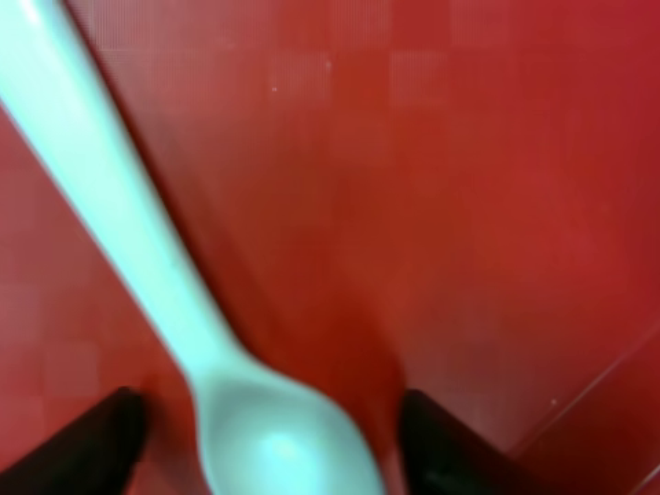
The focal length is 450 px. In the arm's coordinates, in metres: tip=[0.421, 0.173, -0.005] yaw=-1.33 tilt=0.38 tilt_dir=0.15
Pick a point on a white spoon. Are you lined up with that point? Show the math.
White spoon: pixel (282, 447)
Spot straight below the gripper: (266, 410)
Gap right in the picture ≈ 0.002 m
Gap up in the picture ≈ -0.007 m
Picture right, in the arm's axes = (cos(yaw), sin(yaw)) = (cos(-1.33), sin(-1.33)) = (0.238, -0.971)
Picture up, in the arm's axes = (-sin(yaw), cos(yaw)) = (0.971, 0.238)
Move = gap right × picture right + gap up × picture up = 0.002 × (0.238, -0.971) + (-0.007) × (0.971, 0.238) = (-0.006, -0.004) m
Goal = tip + move = (0.421, 0.173) + (-0.006, -0.004) = (0.415, 0.169) m
Distance to move = √((-0.006)² + (-0.004)²) = 0.007 m
Lined up (within 0.02 m)? 0.007 < 0.02, so yes
